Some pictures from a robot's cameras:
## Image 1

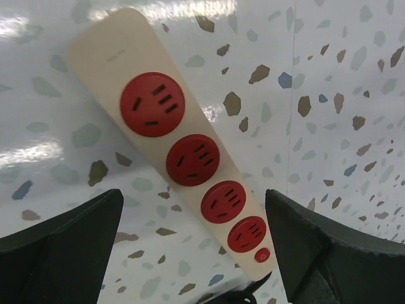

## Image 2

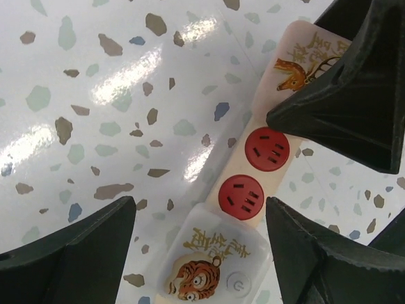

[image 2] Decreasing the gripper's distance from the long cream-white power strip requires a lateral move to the right.
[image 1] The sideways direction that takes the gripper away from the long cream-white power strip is right.
